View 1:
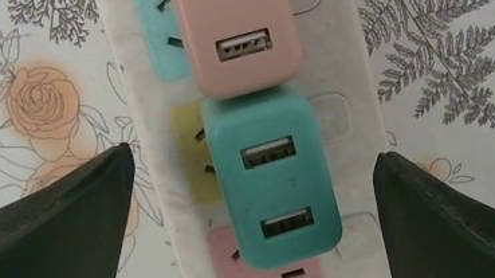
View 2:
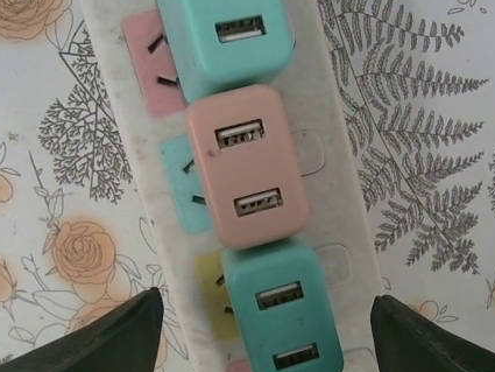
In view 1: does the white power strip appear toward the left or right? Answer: Right
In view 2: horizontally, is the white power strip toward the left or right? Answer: Right
